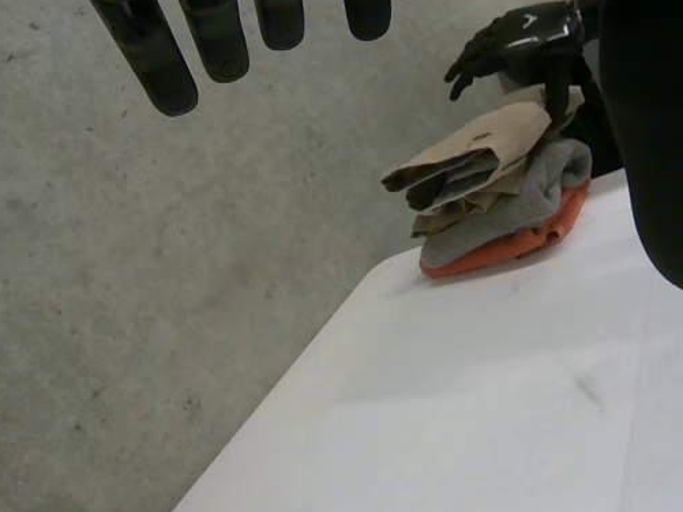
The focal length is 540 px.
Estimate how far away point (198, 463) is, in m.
0.68
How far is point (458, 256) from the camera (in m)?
0.70
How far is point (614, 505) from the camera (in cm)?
31.5
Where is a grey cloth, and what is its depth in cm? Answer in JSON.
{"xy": [560, 162], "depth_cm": 61.4}
